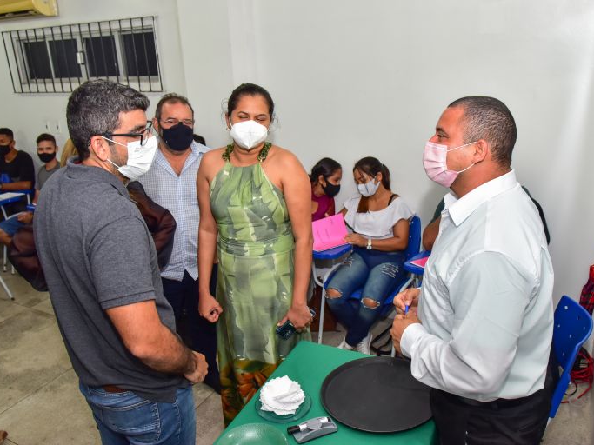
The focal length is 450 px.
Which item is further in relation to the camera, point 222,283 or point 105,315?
point 222,283

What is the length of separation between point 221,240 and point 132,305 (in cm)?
96

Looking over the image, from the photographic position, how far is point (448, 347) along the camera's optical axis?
1.08m

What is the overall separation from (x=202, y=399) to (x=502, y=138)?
2294 mm

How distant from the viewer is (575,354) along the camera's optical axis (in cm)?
161

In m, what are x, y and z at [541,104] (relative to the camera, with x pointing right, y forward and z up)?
(1.53, 2.80, 0.74)

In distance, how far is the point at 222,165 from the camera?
2.02 metres

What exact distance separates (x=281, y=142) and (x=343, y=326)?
1.58m

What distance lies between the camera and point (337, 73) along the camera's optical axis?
3.38 meters

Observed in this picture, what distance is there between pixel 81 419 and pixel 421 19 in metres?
3.30

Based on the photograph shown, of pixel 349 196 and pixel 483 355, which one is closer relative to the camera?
pixel 483 355

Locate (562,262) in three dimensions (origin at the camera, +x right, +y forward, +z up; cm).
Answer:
(175, 295, -26)

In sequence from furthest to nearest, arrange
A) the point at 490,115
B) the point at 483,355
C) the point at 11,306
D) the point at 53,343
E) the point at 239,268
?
the point at 11,306 → the point at 53,343 → the point at 239,268 → the point at 490,115 → the point at 483,355

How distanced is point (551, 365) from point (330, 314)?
207 cm

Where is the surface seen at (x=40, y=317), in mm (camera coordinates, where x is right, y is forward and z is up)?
(-2189, 3816, -813)

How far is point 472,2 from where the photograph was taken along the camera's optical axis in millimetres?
2849

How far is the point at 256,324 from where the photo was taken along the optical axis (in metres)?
2.06

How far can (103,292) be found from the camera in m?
1.11

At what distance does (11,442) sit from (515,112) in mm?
3556

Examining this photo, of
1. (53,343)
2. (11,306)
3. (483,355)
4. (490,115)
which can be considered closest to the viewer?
(483,355)

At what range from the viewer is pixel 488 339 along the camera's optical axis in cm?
100

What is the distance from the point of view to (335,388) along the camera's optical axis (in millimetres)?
1376
